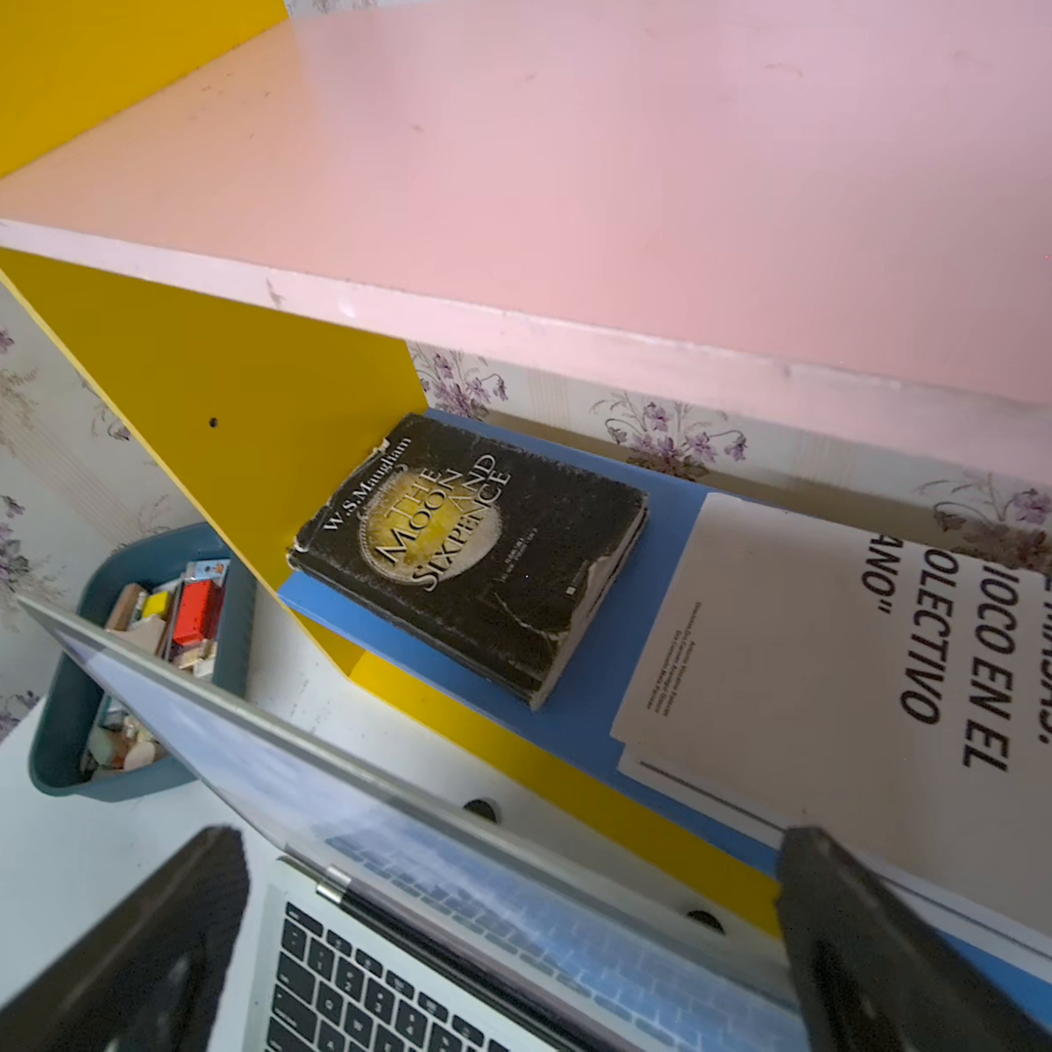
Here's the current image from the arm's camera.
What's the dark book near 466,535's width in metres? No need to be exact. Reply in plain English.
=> Around 0.15m, I'd say.
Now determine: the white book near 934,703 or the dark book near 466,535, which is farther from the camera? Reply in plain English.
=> I'd go with the dark book.
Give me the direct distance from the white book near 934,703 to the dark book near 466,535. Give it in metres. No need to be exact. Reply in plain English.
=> About 0.27m apart.
